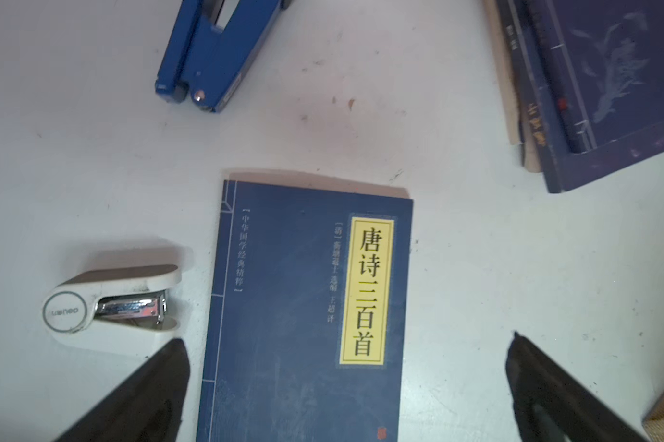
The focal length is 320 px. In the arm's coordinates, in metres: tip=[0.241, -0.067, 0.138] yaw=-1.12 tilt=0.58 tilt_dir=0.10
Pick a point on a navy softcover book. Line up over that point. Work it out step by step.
Navy softcover book: at (309, 289)
Where the gripper would land: (304, 269)
Offset right in the picture ≈ 0.004 m
Offset up in the picture ≈ -0.013 m
Picture right, in the arm's axes = (cos(yaw), sin(yaw)) = (cos(-1.12), sin(-1.12)) = (0.436, -0.900)
Picture up, in the arm's axes = (-sin(yaw), cos(yaw)) = (0.900, 0.436)
Move = offset right * picture right + offset up * picture up = 0.004 * (0.436, -0.900) + (-0.013) * (0.900, 0.436) = (-0.010, -0.009) m
Goal = tip + move = (0.241, -0.067) + (-0.010, -0.009) = (0.231, -0.076) m
Distance to move = sqrt((-0.010)^2 + (-0.009)^2) = 0.013 m
Lined up before moving (within 0.02 m)? 0.013 < 0.02, so yes
